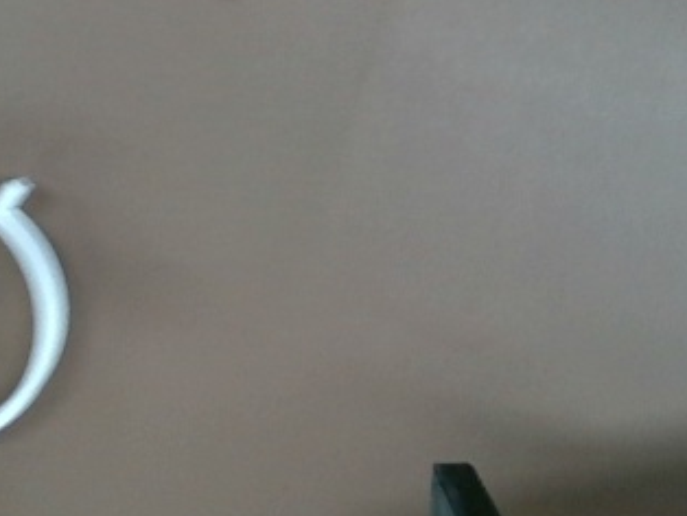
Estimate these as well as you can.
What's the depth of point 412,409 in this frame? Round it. Estimated at 53 cm.
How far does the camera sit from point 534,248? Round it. Approximately 51 cm.
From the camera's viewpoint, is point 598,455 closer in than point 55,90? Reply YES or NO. NO
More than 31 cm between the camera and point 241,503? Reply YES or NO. YES
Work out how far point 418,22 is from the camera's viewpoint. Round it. I'd say 48 cm.
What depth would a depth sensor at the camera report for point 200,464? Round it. It's about 52 cm away.
